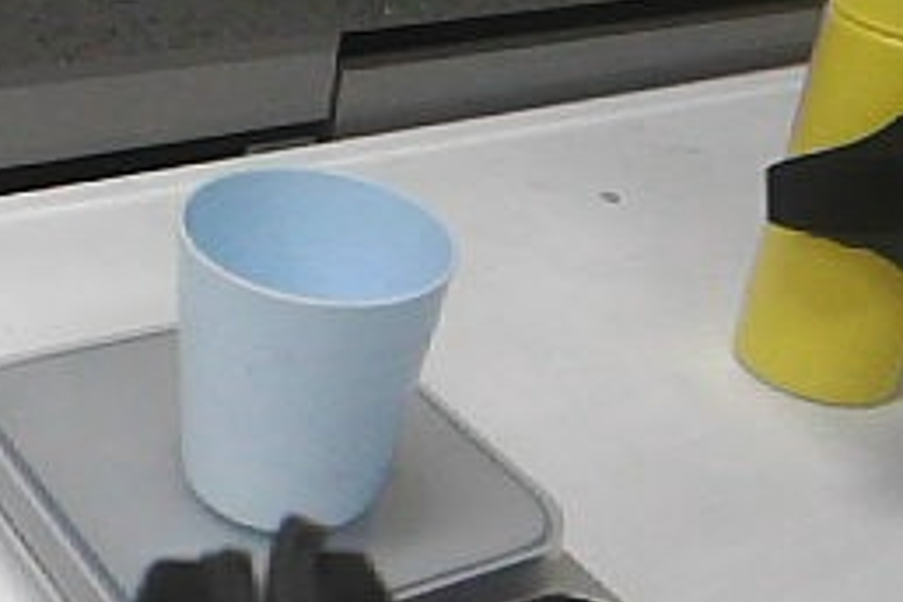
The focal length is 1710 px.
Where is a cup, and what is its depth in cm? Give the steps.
Pixel: (316, 271)
Edges: (180, 350), (425, 350)
Apparent size = 425 - 180 = 245 px
True size: about 6.5 cm
Depth = focal length * true size / apparent size = 1710 * 6.5 / 245 = 45.4 cm
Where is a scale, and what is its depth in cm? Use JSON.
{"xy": [61, 435], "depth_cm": 50.1}
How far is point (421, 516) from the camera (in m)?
0.489
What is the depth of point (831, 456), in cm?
60.5
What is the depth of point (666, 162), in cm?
81.9
